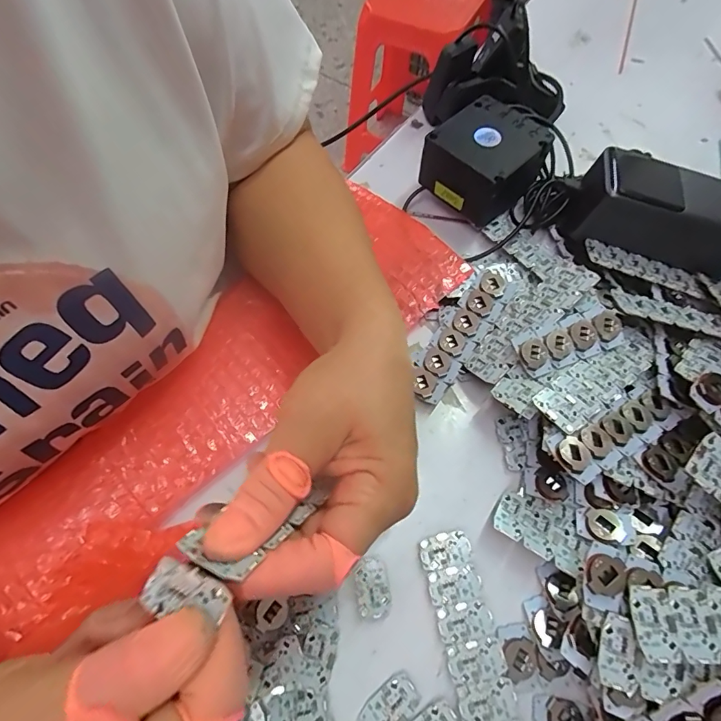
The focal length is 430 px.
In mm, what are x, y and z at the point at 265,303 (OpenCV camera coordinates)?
(-70, -42, 319)

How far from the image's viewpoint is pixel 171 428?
26.2 cm

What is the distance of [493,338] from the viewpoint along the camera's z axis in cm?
29.7

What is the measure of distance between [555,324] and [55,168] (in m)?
0.277

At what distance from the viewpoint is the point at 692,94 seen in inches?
17.20

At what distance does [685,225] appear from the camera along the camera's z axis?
0.981ft

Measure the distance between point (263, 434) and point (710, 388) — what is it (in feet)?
0.851

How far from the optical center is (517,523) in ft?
0.816

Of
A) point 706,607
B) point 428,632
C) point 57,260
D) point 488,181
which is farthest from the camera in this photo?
point 488,181

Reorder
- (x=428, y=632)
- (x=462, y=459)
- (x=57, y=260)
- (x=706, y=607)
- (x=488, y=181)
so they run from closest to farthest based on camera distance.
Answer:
(x=57, y=260), (x=706, y=607), (x=428, y=632), (x=462, y=459), (x=488, y=181)

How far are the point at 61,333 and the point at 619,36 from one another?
0.632 meters

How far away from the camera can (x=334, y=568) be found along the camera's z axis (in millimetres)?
156

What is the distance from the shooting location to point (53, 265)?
0.585 ft

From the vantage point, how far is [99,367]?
205 mm

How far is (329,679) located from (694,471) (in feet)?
0.710

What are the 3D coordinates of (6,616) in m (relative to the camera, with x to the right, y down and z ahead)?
(-0.184, 0.134, 0.225)

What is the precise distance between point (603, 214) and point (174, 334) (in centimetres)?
30.0

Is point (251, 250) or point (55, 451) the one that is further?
point (251, 250)

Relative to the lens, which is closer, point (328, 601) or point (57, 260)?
point (57, 260)

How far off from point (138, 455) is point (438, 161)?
29.6 cm

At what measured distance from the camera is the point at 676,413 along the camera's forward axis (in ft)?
0.855

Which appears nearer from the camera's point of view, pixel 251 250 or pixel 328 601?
pixel 328 601

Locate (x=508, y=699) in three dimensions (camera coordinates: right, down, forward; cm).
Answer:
(7.5, 17.3, 22.0)
